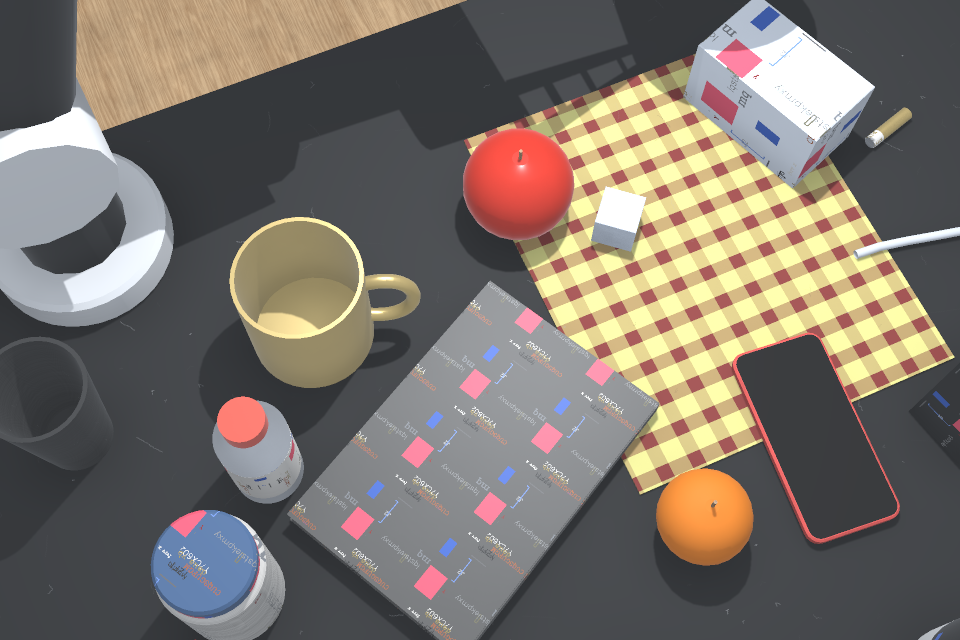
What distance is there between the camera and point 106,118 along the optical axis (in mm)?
1819

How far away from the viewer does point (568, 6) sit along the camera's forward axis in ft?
3.36

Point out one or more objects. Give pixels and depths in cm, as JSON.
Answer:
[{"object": "jar", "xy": [217, 576], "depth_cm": 72.8}, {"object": "box", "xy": [776, 90], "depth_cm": 90.6}]

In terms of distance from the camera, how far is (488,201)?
34.69 inches

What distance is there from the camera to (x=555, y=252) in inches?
36.75

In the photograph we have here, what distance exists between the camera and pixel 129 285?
34.89 inches

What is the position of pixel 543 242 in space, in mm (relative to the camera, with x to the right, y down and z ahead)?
(49, -60, 937)

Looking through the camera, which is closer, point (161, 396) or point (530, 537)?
point (530, 537)

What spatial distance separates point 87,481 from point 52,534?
0.04 metres

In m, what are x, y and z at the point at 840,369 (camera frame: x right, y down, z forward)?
(0.266, 0.037, 0.898)

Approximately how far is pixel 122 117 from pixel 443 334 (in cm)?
110.7

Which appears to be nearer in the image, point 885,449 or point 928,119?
point 885,449

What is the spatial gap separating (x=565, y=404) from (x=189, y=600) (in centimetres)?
29.6

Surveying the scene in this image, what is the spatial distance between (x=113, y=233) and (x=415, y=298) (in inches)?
8.91

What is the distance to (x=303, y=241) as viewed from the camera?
0.86 meters

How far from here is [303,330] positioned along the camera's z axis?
2.966 feet

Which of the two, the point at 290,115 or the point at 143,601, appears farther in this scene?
the point at 290,115

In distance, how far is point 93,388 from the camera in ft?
2.64
